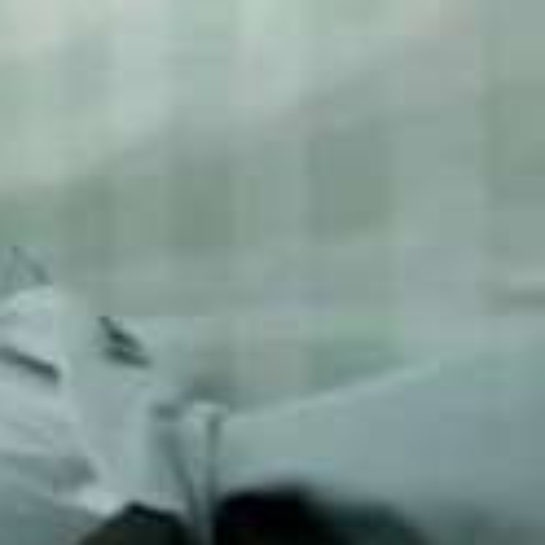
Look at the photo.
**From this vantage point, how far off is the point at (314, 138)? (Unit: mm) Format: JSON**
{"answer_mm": 392}

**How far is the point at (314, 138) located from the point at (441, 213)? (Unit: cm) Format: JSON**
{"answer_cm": 6.4}

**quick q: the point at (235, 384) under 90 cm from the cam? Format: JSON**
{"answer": true}

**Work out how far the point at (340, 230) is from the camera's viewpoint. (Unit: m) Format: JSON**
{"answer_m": 0.383}

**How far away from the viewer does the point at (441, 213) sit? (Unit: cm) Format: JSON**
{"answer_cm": 35.5}

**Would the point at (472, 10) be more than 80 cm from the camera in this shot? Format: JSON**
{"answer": false}

